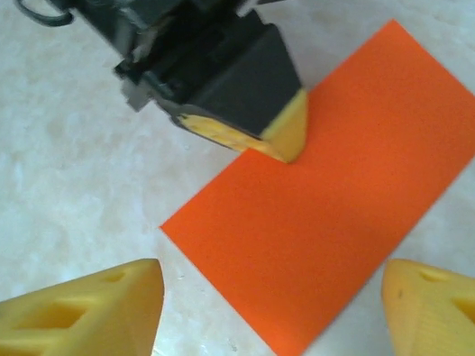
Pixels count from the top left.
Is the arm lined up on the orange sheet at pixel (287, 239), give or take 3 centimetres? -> no
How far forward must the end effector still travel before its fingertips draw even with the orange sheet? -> approx. 7.6 centimetres
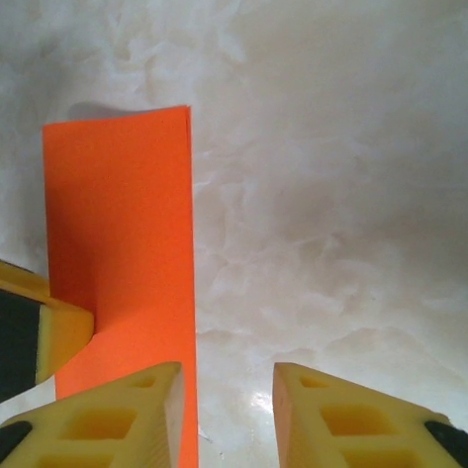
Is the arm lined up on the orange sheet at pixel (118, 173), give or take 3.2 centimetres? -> no
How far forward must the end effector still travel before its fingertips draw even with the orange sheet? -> approx. 12.2 centimetres
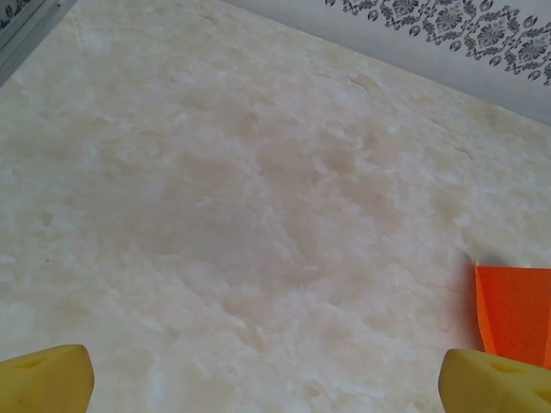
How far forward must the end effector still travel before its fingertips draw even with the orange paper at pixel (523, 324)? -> approx. 19.5 centimetres
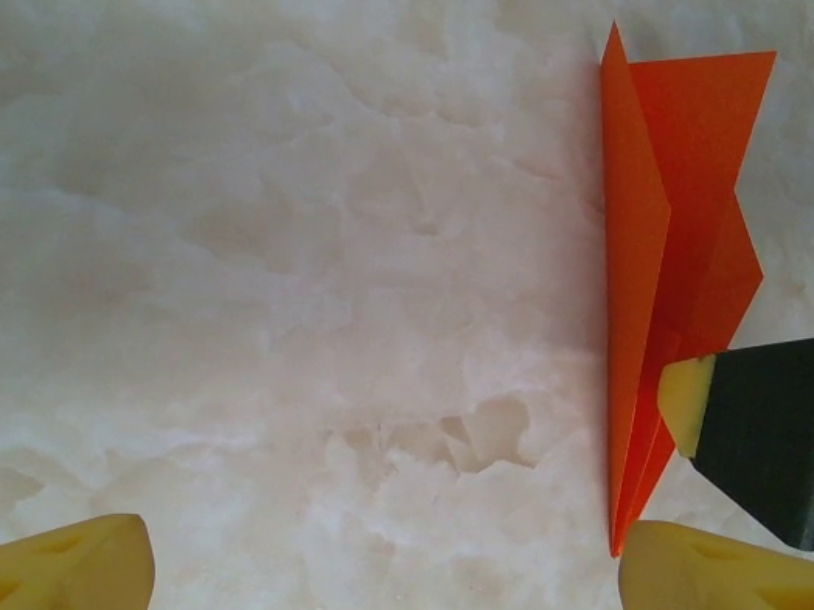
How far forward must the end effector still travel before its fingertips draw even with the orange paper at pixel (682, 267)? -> approx. 18.1 centimetres
